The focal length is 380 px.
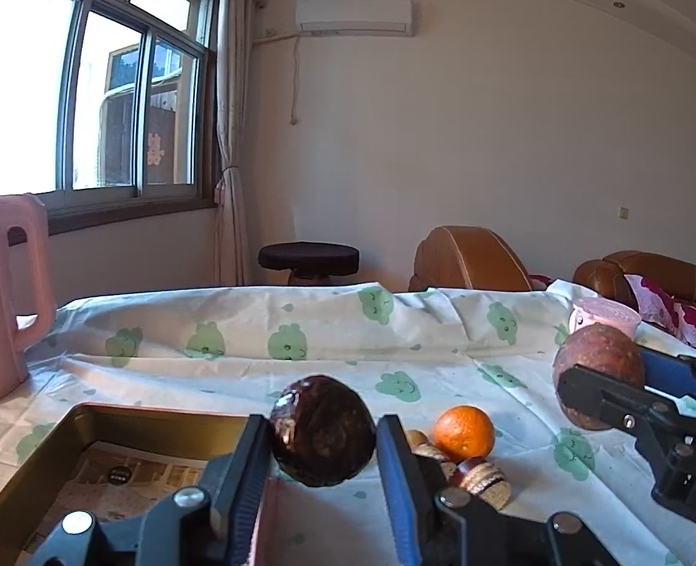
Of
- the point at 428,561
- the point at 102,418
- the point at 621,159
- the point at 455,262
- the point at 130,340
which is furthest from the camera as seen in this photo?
the point at 621,159

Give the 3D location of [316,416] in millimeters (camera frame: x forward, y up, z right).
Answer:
(108, -40, -9)

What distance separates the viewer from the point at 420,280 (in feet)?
6.89

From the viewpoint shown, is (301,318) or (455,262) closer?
(301,318)

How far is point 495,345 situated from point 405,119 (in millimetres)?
2252

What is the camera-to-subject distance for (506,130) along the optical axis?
229.9 cm

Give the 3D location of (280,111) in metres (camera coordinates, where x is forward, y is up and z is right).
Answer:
(2.431, 1.205, -0.443)

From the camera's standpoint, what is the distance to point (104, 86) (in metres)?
1.29

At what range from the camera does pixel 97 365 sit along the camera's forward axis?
13.07 inches

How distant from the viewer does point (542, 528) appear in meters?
0.06

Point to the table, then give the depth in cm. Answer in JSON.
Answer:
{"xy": [222, 352], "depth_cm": 39.5}

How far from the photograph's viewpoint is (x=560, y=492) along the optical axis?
0.21 m

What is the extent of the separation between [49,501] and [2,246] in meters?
0.27

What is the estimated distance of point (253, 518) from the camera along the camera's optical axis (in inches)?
3.00

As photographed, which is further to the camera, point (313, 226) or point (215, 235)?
point (313, 226)

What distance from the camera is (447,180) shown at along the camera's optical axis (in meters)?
2.43

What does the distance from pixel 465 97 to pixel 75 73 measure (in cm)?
225.2

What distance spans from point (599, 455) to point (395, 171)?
7.810 ft
